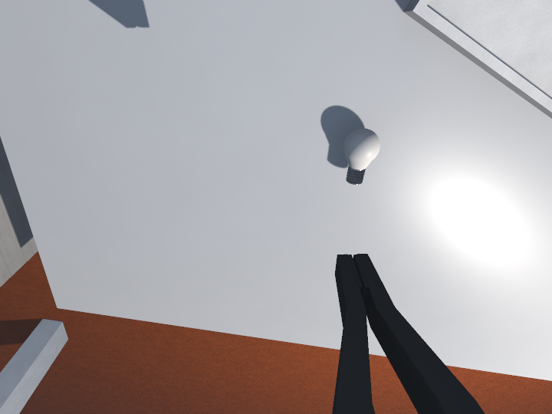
What lateral offset do the fingertips have to make up to be aligned with the bulb?
a: left by 2.7 centimeters
b: right by 2.7 centimeters
Answer: b
Measure the gap from the fingertips to the spot at pixel [50, 198].
a: 27.9 centimeters
b: 39.4 centimeters
Answer: a
gripper has to go right for the spot at pixel [545, 41]?
a: No
b: Yes
Answer: b
Along the approach axis only, how far from the fingertips to the bulb?
a: 17.4 centimeters
b: 9.5 centimeters
Answer: b
which way to nudge the arm for the spot at pixel [242, 11], left or right
a: left
b: right
Answer: a
